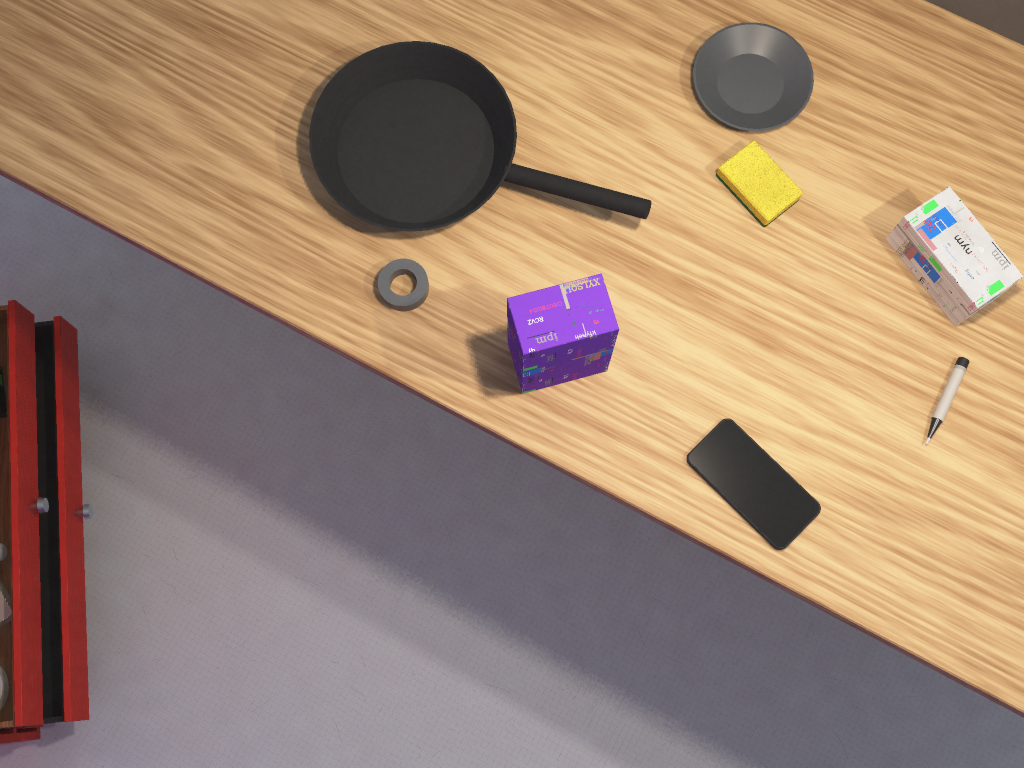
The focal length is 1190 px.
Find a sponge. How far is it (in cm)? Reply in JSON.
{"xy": [759, 183], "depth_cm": 137.4}
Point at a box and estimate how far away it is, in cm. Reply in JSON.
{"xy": [953, 256], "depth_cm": 130.3}
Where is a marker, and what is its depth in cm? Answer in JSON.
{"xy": [947, 395], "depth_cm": 132.2}
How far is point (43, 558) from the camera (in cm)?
205.1
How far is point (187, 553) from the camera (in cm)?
217.0
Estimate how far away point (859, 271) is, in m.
1.373
